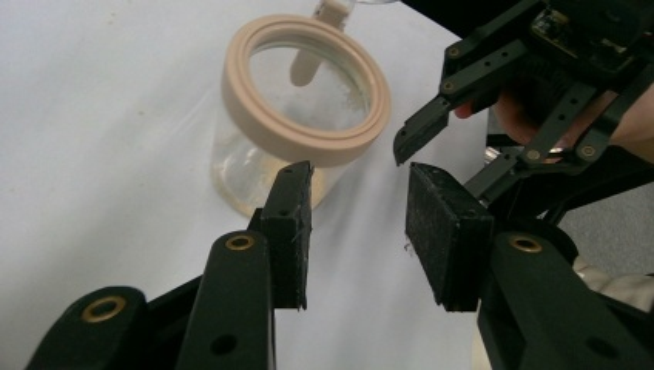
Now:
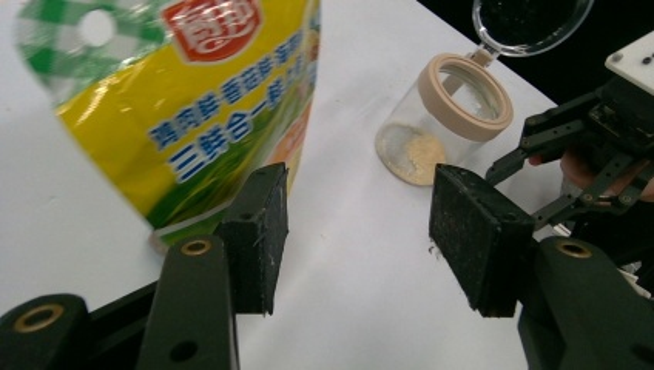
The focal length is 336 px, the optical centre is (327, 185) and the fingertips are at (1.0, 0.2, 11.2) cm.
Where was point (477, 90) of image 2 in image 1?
[338, 66]
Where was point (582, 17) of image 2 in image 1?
out of view
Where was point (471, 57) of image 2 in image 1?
[314, 15]
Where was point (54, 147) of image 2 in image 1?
out of view
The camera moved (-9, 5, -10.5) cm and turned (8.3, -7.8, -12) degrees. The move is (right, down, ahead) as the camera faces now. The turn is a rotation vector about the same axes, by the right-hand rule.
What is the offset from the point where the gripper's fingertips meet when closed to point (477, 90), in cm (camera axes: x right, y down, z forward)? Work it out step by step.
Match in image 1: (338, 66)
Lens distortion: small
Corrected for the turn = (338, 66) rotated by (-8.3, 7.8, 12) degrees = (402, 126)
Parallax in x = 402 - 477 = -75 px
Pixels from centre = 402 - 327 = 75 px
Depth = (focal length · move right - pixels from centre · move ahead) / parallax = (336 · (-9) - 75 · (-10.5)) / (-75) = (-3024 - (-787.5)) / (-75) = -2236.5 / (-75) = 29.8 cm
Right of the camera ≈ 13.4 cm
Down from the camera ≈ -8.5 cm
From the fingertips = (right, down, depth) - fingertips = (13.4, -8.5, 29.8) - (1.0, 0.2, 11.2) = (12.4, -8.7, 18.6) cm
Is that point where the fingertips would close? no
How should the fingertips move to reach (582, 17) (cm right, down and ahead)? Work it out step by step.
Match in image 1: out of view, so can't triangulate
Estimated depth ≈ 24.6 cm
Right of the camera ≈ 18.9 cm
Down from the camera ≈ -12.4 cm
From the fingertips = (right, down, depth) - fingertips = (18.9, -12.4, 24.6) - (1.0, 0.2, 11.2) = (17.9, -12.6, 13.4) cm
Is that point where the fingertips would close? no
